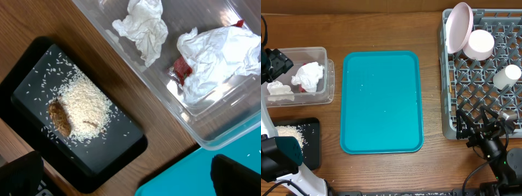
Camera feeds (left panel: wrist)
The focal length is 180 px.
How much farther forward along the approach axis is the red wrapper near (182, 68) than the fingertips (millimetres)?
Something like 198 mm.
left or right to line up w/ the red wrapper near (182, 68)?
right
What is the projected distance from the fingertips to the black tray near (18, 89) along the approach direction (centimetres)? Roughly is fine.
It's 26 cm.
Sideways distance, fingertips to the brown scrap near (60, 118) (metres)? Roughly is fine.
About 0.13 m to the left, I think.
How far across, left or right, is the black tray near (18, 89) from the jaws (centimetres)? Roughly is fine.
I'd say 22 cm to the left.
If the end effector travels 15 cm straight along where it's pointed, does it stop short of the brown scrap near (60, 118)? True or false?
True.
